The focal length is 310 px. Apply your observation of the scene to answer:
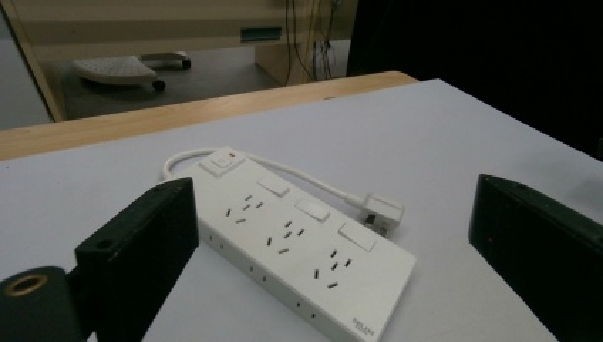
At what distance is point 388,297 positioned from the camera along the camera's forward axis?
214 mm

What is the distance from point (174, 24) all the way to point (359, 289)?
136.4 cm

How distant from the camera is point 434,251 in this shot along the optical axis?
28.1 cm

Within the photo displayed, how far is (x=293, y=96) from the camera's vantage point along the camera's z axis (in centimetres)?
52.7

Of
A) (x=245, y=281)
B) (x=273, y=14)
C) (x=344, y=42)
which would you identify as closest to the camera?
(x=245, y=281)

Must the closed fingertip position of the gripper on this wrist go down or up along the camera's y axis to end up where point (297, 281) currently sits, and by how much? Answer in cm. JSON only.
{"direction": "down", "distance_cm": 6.9}

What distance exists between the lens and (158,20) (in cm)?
121.5

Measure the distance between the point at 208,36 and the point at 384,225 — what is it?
1.341 m

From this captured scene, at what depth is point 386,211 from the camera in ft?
0.879

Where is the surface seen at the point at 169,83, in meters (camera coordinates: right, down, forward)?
(-0.759, -0.505, 1.769)

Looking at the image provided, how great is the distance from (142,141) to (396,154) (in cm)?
30.5

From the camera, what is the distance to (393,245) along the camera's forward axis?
0.250 meters

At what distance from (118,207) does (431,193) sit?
1.039 feet

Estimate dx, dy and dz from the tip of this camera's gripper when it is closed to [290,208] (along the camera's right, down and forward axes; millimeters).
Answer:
(-19, 25, 152)

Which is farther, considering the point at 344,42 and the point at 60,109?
the point at 344,42

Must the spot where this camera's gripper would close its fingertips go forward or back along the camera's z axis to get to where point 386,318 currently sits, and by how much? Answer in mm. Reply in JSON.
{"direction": "forward", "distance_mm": 88}

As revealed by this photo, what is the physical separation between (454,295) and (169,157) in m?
0.294

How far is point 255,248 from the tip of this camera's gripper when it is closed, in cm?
13.4

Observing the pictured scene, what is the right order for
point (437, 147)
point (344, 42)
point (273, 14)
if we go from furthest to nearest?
point (344, 42)
point (273, 14)
point (437, 147)

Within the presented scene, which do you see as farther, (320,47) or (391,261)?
(320,47)

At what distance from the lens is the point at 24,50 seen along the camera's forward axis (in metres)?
1.048

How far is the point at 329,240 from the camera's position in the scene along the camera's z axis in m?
0.245

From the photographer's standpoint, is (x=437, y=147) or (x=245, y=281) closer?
(x=245, y=281)

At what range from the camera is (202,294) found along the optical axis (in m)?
0.224

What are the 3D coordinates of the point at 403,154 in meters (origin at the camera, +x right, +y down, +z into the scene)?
(0.130, -0.021, 0.397)

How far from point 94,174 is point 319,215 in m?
0.225

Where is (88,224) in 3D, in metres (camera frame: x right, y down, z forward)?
(-0.179, 0.045, 0.257)
